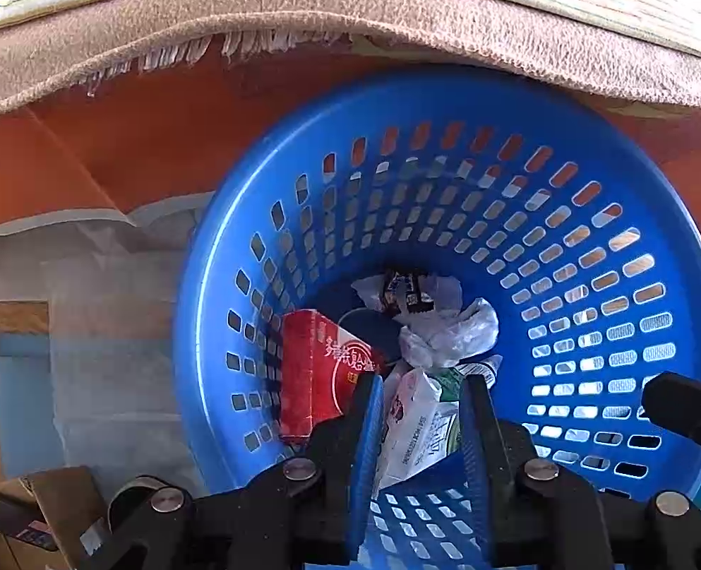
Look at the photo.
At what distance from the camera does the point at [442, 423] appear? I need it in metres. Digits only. 0.282
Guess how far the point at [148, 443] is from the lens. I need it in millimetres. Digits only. 355
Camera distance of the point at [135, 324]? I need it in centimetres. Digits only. 37.7
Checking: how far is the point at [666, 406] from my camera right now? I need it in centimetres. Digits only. 10.3
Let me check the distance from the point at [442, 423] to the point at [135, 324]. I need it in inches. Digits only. 11.4
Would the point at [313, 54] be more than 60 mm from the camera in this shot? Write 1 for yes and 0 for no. 1
